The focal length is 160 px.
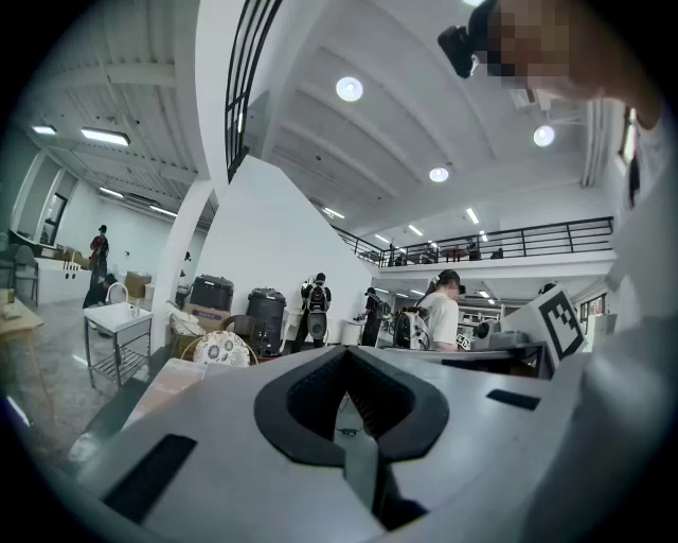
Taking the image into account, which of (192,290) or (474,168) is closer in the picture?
(192,290)

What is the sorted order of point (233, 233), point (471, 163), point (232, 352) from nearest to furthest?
point (232, 352)
point (233, 233)
point (471, 163)

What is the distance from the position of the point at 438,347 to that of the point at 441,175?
14.873 ft

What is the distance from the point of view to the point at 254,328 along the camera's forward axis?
1.93m

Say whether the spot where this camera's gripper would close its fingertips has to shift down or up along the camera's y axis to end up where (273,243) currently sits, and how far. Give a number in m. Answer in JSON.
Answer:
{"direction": "up", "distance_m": 0.578}

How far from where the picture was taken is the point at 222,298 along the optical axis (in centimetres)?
188.9

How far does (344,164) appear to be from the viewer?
17.950 feet

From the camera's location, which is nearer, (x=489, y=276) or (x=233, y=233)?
(x=233, y=233)

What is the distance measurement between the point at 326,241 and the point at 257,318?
2233 millimetres

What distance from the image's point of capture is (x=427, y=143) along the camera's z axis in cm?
386.7

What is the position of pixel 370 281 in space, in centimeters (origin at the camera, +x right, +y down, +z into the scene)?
(80.9, 30.9, 432.1)

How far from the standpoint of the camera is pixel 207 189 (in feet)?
5.45

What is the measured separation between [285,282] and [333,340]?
68.53 inches

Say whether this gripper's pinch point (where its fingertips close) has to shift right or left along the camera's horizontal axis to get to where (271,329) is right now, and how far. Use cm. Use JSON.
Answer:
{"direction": "left", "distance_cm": 102.1}

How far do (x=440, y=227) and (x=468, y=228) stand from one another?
1.38 meters

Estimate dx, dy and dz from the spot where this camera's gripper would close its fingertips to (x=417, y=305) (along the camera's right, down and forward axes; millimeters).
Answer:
(541, 201, 950)

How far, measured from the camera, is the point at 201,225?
4.04 m

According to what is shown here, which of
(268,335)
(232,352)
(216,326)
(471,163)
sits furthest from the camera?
(471,163)

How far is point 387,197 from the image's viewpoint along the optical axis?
22.090ft

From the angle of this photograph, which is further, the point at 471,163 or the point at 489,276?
the point at 471,163

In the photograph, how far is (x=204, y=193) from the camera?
1654mm

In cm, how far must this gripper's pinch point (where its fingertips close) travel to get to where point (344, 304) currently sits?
378.0

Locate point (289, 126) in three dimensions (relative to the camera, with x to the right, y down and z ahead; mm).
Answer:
(-1698, -4795, 4145)

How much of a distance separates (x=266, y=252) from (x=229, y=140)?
210.5 cm

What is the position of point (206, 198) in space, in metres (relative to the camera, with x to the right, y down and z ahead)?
(-1.859, -0.989, 1.718)

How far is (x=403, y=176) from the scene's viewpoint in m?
5.44

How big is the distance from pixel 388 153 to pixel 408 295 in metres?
6.47
